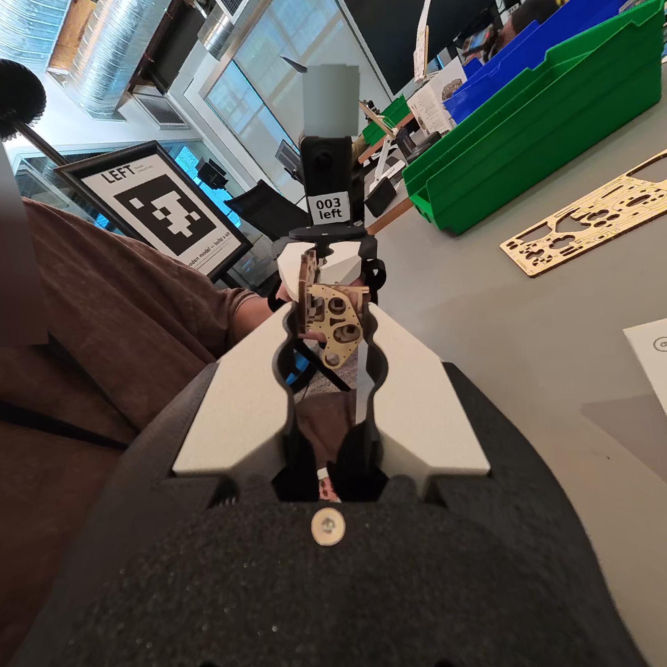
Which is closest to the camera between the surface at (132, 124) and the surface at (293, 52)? That's the surface at (132, 124).
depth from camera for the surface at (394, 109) The surface at (394, 109) sits about 1.589 metres away.
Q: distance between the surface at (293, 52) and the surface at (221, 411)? That's roughly 5.445 metres.
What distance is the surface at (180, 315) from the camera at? It's about 0.401 metres away.
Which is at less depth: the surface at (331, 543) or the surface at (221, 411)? The surface at (331, 543) is nearer.
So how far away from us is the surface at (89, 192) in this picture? About 0.519 metres from the camera.
